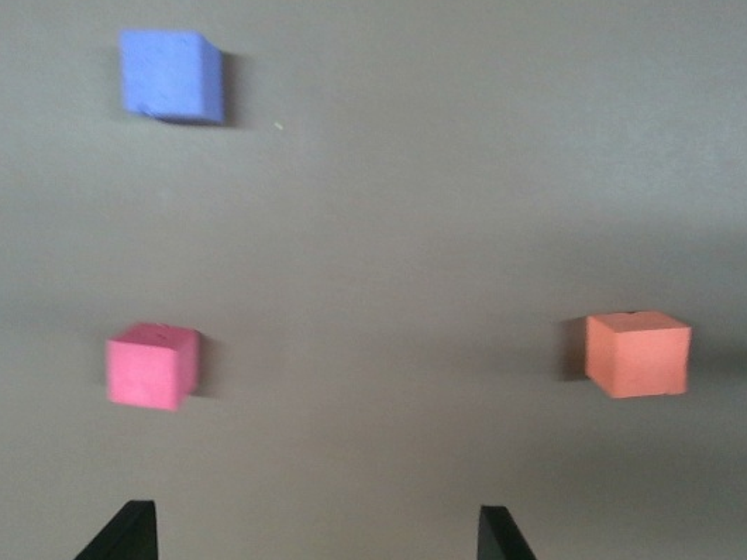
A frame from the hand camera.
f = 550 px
Q: Switching this landscape shot to portrait by rotating it 90 degrees to the left, is the orange block @ [637, 351] above or below the pinkish-red matte cube @ [152, 358]?
A: above
Q: In the camera view, does sliding the orange block @ [637, 351] toward the bluish-purple cube @ [171, 68] mean moving it right or left?
A: left
Q: If y counts upward from the bottom of the image, does max(y of the orange block @ [637, 351], y of the bluish-purple cube @ [171, 68]) equal the y of the orange block @ [637, 351]?
A: no
Q: To put the pinkish-red matte cube @ [152, 358] dead centre, is aiming the camera a bit more to the right the correct fix?
A: no
